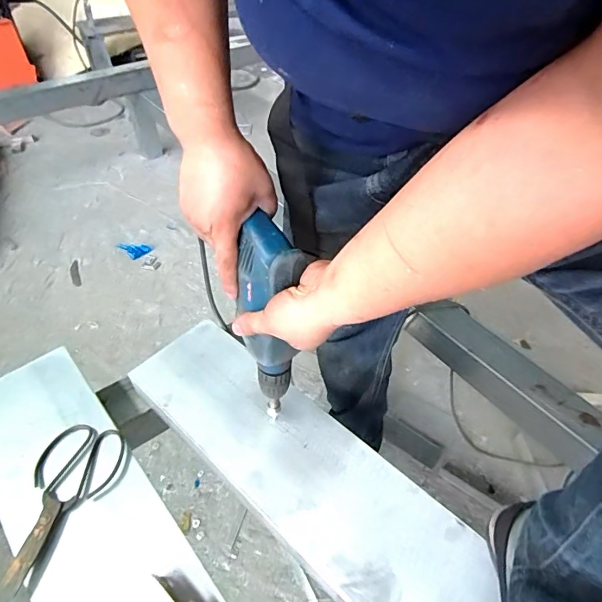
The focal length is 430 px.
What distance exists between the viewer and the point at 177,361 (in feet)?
2.095

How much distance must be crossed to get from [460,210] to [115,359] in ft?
3.920

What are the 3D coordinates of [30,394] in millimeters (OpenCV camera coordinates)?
(-374, 130, 598)

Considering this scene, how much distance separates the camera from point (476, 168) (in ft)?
0.701

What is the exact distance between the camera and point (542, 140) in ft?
0.623

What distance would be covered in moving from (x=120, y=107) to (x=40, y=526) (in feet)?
8.180

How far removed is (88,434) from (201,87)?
17.53 inches

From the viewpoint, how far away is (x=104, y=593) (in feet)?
1.449

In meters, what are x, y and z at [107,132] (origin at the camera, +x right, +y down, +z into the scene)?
(-1.028, -0.897, 2.316)

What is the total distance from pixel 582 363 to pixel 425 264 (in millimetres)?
1409

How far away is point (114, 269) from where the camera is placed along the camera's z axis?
1.523 metres

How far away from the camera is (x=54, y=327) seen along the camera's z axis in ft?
4.382

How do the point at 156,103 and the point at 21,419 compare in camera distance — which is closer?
the point at 21,419

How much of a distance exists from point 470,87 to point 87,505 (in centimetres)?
55.8

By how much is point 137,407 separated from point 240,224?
37.3 centimetres

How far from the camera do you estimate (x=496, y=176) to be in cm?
20.4

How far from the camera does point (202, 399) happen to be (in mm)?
600

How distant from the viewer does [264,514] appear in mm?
498

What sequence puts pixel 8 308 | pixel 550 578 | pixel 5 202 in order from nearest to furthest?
pixel 550 578 → pixel 8 308 → pixel 5 202

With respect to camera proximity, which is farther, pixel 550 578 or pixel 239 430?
pixel 239 430

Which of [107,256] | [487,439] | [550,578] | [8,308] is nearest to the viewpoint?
[550,578]

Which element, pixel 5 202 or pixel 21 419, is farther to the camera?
pixel 5 202

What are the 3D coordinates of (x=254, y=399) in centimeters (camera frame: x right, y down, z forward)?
(-6.5, 13.7, 59.9)
